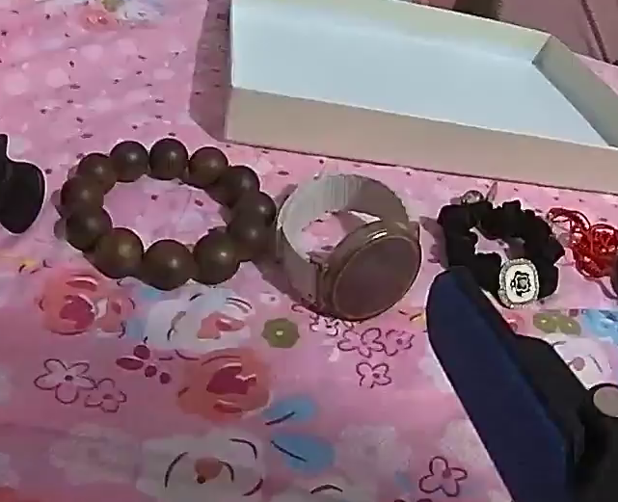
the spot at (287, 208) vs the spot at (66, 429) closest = the spot at (66, 429)
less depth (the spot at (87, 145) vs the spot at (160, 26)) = the spot at (87, 145)
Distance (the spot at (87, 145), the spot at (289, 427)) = 7 inches
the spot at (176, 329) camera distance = 8 inches
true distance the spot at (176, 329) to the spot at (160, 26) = 12 inches
